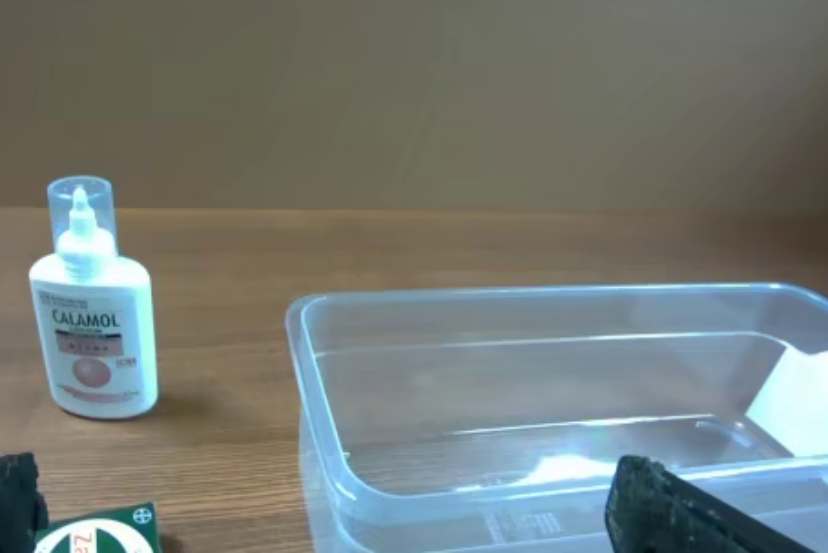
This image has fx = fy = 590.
**Question:** Measure the width of the small Calamol bottle from the image.
[A] 34 mm [B] 61 mm [C] 109 mm
**Answer:** [B]

